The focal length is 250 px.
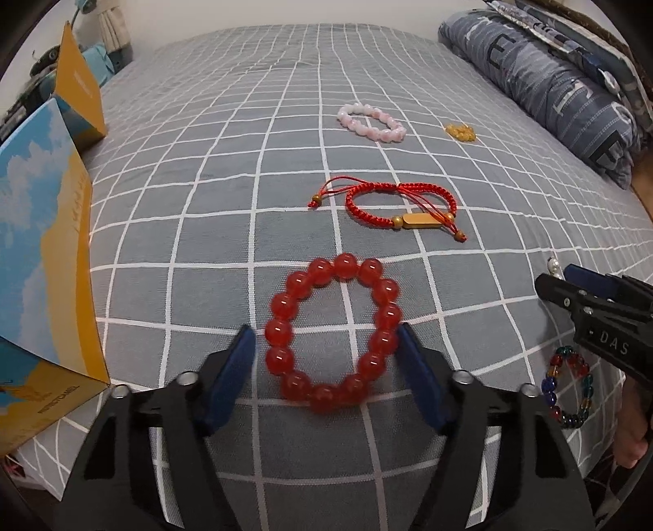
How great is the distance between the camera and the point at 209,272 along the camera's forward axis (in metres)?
0.129

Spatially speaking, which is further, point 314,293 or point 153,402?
point 314,293

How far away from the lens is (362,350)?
0.375ft

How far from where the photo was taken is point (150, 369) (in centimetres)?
9.8

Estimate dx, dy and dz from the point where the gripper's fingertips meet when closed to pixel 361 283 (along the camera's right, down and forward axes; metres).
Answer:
(0.020, -0.027, 0.001)

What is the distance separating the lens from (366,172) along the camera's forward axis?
0.575 ft

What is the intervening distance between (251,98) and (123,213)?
9.15 inches

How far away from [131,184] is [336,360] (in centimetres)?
22.1

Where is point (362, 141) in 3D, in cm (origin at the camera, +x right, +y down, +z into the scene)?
(3.4, -11.4, 20.2)

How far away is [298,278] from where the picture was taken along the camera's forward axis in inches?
4.88

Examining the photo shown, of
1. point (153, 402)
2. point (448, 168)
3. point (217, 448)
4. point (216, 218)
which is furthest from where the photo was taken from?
point (448, 168)

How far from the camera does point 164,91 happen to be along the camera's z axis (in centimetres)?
35.9

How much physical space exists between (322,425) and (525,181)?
0.991ft

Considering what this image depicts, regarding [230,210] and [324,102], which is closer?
[230,210]

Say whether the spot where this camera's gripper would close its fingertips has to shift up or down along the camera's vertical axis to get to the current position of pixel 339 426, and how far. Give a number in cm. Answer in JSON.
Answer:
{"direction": "down", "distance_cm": 3.3}

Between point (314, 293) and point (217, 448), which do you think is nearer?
point (217, 448)

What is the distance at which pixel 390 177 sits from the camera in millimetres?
174

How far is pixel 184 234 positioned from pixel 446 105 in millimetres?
418

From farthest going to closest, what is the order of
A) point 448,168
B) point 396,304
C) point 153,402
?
point 448,168 → point 396,304 → point 153,402

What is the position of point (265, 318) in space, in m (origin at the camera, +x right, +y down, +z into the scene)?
(-0.029, 0.024, 0.119)

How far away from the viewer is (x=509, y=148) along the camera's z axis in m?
0.247

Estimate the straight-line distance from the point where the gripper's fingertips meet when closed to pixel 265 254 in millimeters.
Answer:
54

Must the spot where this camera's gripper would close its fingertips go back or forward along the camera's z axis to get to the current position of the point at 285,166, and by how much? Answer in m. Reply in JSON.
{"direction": "forward", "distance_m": 0.046}

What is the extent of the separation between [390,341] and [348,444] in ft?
0.165

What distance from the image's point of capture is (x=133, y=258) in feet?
0.425

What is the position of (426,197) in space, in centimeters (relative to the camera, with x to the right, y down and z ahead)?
(7.3, -5.1, 16.4)

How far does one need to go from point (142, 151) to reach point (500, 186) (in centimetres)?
36.9
